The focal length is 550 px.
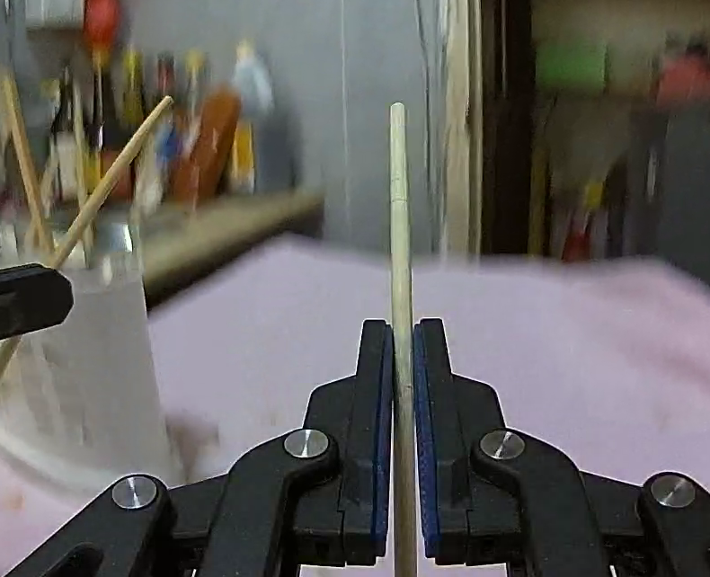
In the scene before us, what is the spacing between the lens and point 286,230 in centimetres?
90.3

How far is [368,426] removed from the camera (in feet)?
0.29

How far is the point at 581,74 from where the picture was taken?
1677 mm

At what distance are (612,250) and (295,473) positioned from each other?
1779 millimetres

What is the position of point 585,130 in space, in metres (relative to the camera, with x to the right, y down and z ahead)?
(0.872, -0.577, 1.899)

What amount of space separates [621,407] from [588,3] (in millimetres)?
1910

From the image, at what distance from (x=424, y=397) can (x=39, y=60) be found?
1104mm

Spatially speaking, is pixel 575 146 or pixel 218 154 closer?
pixel 218 154

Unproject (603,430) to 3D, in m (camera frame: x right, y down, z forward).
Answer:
(0.144, 0.089, 0.298)

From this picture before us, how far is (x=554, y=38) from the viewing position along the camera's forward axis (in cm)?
181.0

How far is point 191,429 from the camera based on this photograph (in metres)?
0.33

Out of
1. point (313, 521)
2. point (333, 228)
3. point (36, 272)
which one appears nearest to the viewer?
point (313, 521)

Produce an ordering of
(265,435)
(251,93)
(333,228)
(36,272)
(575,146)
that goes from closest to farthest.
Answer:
1. (36,272)
2. (265,435)
3. (251,93)
4. (333,228)
5. (575,146)

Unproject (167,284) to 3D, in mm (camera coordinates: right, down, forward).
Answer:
(-216, 0, 615)

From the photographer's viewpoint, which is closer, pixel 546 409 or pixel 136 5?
pixel 546 409

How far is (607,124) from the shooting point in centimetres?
185.0

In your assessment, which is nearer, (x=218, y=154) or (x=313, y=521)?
(x=313, y=521)

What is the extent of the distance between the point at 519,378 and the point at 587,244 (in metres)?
1.49

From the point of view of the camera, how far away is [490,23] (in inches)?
32.38

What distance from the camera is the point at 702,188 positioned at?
96.2 cm

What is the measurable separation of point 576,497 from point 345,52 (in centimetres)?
85.2

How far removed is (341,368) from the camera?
1.290 feet

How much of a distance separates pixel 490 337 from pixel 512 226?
1284 millimetres
